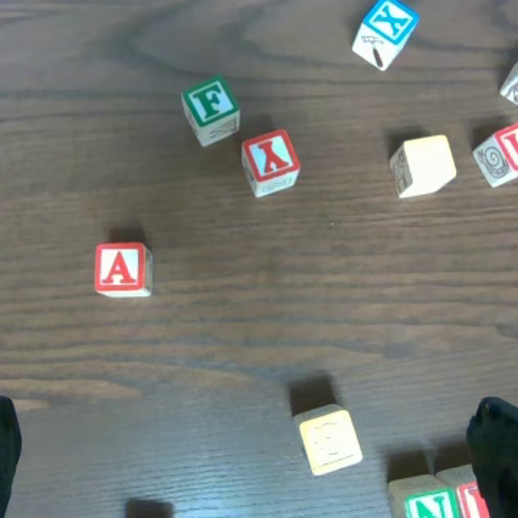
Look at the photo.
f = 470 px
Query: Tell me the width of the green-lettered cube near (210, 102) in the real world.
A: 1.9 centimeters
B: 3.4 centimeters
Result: B
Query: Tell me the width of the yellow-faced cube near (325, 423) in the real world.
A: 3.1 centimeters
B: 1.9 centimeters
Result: A
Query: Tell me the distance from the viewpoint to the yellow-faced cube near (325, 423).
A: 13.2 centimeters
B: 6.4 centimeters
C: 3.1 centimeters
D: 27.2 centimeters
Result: D
